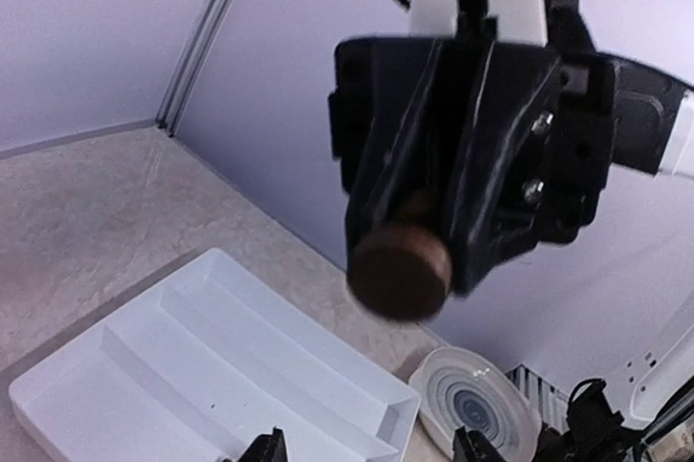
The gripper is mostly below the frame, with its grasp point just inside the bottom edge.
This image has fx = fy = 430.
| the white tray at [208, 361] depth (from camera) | 357 millimetres |
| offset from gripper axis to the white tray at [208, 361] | 140 millimetres to the left / 167 millimetres down |
